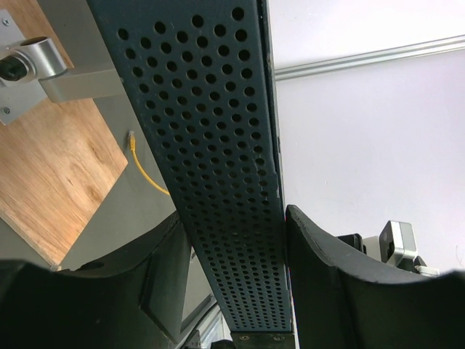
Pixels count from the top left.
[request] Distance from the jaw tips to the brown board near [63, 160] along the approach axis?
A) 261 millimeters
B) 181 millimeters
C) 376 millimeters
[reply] B)
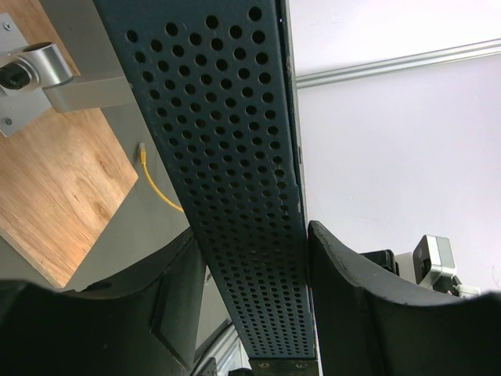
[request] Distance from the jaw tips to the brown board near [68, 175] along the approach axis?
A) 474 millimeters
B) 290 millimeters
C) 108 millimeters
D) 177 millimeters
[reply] D)
